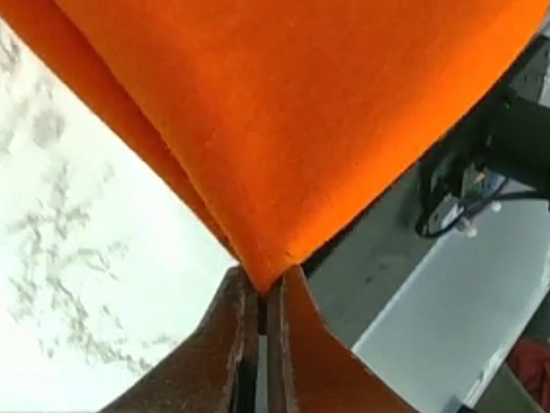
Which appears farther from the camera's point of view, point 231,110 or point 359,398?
point 231,110

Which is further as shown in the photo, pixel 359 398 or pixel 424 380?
pixel 424 380

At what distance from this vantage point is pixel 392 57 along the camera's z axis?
0.542 ft

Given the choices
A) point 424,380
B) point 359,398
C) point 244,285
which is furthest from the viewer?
point 424,380

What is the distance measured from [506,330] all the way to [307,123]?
90.1 centimetres

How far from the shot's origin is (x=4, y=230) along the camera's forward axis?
0.25 meters

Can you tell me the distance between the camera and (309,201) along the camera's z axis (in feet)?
0.47

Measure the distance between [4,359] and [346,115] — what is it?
0.595 ft

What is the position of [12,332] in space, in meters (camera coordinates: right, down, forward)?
(-0.094, 0.045, 0.276)

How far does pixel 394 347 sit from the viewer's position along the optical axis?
25.18 inches

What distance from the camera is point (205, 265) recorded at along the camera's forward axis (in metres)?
0.36

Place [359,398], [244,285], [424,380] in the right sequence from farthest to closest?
[424,380], [244,285], [359,398]

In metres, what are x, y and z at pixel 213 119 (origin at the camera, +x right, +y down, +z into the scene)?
(-0.012, -0.017, 0.146)

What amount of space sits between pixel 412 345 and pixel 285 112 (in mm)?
554

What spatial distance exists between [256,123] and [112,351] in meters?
0.21

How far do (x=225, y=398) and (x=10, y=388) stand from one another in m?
0.23

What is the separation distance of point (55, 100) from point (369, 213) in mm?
275

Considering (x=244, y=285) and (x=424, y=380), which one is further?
(x=424, y=380)

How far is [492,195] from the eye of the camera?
58.3cm

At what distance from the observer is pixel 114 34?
0.485 ft

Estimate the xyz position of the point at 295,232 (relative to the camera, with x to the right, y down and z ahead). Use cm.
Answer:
(0.4, 0.5, 14.0)

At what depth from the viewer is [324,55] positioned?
0.16m

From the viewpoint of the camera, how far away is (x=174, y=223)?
32.9 centimetres
